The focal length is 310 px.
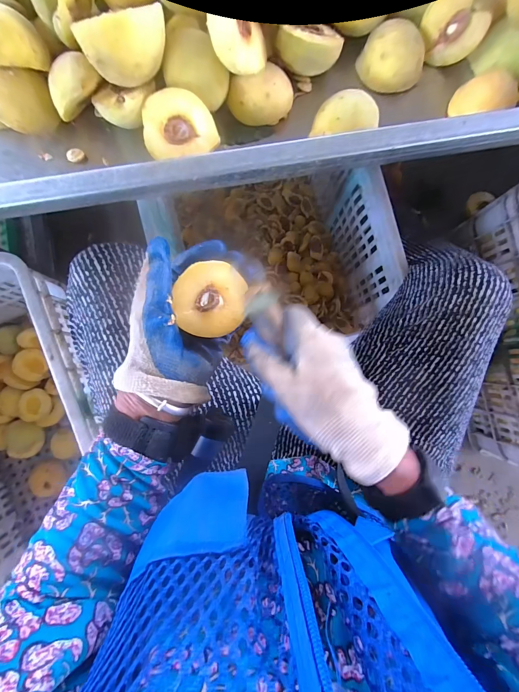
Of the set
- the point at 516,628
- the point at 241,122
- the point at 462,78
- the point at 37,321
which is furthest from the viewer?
the point at 37,321

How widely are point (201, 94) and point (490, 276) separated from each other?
0.354m

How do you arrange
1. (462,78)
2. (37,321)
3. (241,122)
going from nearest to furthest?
(241,122), (462,78), (37,321)

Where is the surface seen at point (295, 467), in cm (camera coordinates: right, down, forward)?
(4.1, 13.8, 35.3)

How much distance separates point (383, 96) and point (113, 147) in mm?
304

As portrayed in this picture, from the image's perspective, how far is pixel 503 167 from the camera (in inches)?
27.87

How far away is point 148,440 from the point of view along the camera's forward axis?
239mm

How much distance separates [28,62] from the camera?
0.273 m

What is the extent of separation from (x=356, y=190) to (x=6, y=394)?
0.795 meters

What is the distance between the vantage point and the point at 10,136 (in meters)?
0.332

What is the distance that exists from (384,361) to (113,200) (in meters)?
0.369

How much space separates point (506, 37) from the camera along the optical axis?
31.6 centimetres

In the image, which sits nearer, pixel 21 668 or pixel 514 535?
pixel 21 668

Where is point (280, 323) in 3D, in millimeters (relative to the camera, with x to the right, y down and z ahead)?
(17, -18, 241)

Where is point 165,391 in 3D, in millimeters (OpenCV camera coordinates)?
(-72, 35, 236)

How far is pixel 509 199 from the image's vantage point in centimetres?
50.9

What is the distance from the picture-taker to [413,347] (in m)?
0.355

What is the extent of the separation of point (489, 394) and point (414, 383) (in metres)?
0.411

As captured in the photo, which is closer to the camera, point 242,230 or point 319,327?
point 319,327

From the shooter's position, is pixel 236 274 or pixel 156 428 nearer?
pixel 156 428

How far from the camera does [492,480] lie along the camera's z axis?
716 millimetres

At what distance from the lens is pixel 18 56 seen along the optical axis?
0.871 ft

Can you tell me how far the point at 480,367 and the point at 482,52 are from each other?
0.341 m
